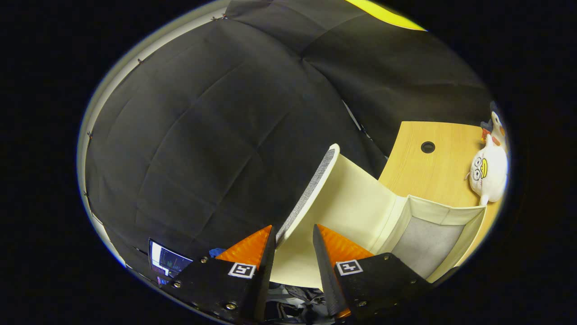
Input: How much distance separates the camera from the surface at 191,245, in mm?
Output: ~516mm
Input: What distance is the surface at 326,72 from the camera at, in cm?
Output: ~57cm
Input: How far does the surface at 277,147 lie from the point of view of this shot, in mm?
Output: ~637mm
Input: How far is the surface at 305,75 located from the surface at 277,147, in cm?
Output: ~45cm
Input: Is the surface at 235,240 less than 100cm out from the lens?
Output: Yes
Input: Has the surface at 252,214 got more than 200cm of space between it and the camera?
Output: No
